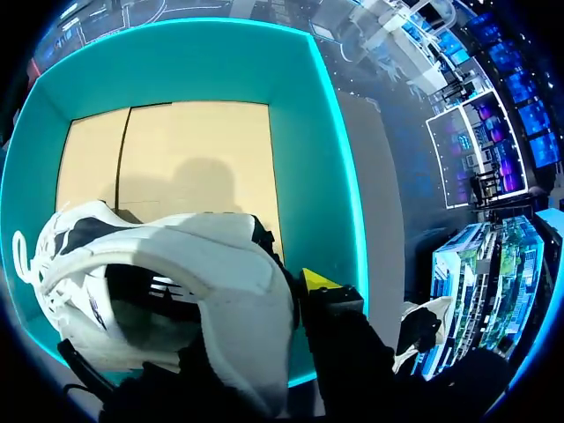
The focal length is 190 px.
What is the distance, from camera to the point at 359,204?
11.5cm

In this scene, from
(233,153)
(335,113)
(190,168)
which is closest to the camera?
(335,113)

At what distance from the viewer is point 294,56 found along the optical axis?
160 millimetres

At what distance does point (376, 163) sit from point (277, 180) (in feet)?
0.72

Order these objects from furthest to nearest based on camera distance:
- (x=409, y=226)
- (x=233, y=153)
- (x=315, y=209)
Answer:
(x=409, y=226), (x=233, y=153), (x=315, y=209)

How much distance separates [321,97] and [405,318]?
1162 millimetres

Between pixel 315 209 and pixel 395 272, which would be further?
pixel 395 272

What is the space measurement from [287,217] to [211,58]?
7.94 inches

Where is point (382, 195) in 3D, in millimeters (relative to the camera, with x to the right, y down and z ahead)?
(186, -16, 326)

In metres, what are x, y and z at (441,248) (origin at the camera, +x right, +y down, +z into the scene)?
(1.574, 0.453, 1.360)

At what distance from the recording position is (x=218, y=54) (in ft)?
0.47

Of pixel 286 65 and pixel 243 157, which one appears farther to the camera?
pixel 243 157

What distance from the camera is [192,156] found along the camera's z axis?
0.675ft

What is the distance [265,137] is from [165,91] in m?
0.16

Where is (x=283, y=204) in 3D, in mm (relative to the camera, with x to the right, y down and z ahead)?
(-3, 1, 220)

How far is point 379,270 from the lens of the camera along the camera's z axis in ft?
0.97

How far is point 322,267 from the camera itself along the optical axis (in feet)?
0.49

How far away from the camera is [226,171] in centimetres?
21.9

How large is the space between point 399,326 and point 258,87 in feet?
1.80

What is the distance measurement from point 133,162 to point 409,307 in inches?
50.93

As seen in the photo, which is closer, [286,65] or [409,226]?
[286,65]

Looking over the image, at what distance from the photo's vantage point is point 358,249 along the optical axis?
11.1 centimetres

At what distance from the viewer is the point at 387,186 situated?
1.102ft
